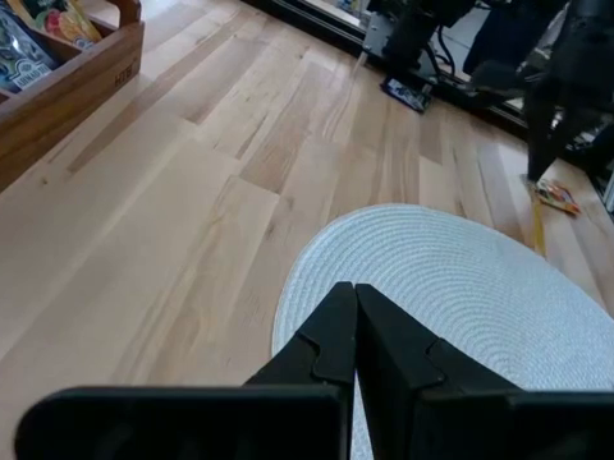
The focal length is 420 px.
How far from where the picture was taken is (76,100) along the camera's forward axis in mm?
302

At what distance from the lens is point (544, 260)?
1.404 feet

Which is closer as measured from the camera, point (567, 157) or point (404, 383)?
point (404, 383)

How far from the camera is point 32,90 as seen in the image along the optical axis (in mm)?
256

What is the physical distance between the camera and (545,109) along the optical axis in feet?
1.321

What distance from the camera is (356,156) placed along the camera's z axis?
43.2 centimetres

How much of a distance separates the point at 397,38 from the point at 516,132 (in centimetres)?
24.3

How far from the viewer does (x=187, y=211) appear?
0.978 ft

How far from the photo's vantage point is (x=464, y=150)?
545 millimetres

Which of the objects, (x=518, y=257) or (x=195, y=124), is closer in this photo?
(x=195, y=124)

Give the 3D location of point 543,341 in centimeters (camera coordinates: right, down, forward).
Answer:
(19.9, 9.5, 33.9)

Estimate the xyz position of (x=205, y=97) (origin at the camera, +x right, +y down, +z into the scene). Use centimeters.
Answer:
(-9.8, -12.8, 40.4)

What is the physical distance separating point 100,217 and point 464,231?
0.322 m

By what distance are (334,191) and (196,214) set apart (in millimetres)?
132

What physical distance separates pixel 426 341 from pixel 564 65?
0.415 metres

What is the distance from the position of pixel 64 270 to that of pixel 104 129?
0.441 ft

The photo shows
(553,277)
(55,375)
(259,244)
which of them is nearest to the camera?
(55,375)

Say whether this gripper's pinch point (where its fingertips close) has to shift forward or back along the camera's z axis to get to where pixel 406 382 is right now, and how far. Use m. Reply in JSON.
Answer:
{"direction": "back", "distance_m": 0.047}

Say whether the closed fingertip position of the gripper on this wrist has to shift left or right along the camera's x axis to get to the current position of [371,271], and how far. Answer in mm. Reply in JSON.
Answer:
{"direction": "right", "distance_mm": 36}

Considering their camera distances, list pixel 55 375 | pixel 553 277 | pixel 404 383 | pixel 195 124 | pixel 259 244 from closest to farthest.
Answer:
pixel 404 383 < pixel 55 375 < pixel 259 244 < pixel 195 124 < pixel 553 277

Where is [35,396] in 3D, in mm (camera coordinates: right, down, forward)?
(-123, 76, 190)

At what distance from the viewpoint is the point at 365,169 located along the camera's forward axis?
0.423 m

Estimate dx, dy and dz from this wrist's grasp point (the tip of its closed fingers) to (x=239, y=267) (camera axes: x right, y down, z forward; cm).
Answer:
(-6.0, 0.6, 17.3)

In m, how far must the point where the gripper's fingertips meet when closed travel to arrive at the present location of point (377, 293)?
0.012

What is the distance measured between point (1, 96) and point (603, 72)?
460 millimetres

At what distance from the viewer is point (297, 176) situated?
0.373m

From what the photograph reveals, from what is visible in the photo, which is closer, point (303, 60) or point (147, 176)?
point (147, 176)
